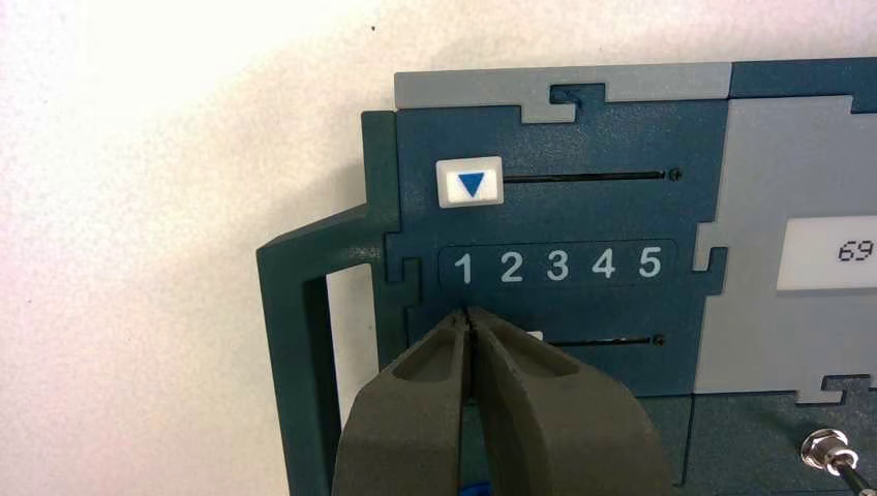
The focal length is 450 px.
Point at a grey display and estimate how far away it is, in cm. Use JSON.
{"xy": [827, 251], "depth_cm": 14.5}
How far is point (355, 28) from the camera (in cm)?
20.8
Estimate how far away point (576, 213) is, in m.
0.140
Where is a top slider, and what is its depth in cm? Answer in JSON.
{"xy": [470, 182], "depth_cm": 12.3}
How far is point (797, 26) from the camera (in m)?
0.207
